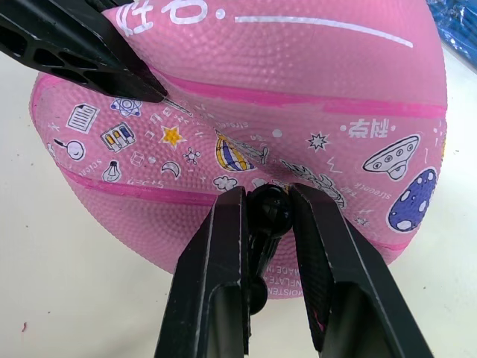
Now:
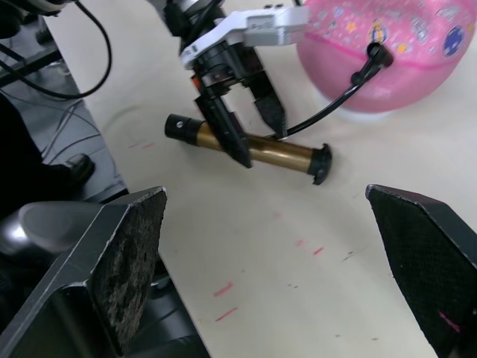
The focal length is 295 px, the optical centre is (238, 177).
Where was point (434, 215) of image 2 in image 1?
on the gripper
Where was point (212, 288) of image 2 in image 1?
out of view
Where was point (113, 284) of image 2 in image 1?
on the gripper
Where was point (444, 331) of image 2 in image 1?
on the gripper
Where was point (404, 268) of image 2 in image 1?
on the gripper
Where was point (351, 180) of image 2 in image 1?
out of view
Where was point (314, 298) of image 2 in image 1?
out of view
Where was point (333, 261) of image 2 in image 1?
out of view
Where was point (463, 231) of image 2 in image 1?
on the gripper
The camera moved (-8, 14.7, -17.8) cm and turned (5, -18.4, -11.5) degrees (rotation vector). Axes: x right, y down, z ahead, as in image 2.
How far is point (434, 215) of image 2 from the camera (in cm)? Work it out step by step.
Match in image 1: it moves with the camera, so can't triangulate
Depth by eye ≈ 7.0 cm
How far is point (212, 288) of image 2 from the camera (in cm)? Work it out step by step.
Match in image 1: out of view, so can't triangulate
Depth by eye ≈ 27.1 cm
